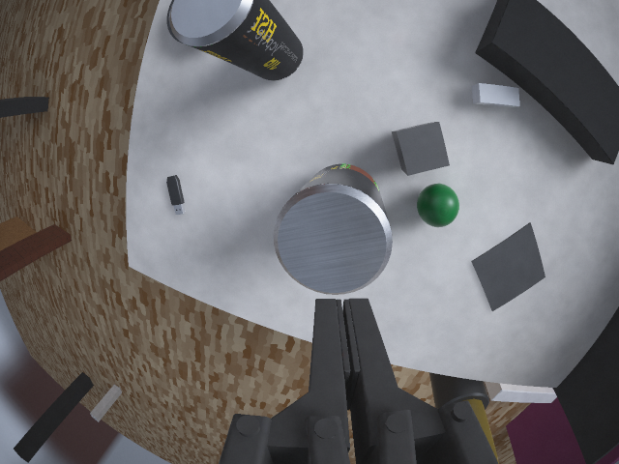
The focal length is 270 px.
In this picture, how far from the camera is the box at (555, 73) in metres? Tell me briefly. About 0.144 meters from the camera.
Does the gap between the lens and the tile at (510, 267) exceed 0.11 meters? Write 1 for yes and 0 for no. 1
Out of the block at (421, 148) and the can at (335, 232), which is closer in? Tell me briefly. The can sits closer.
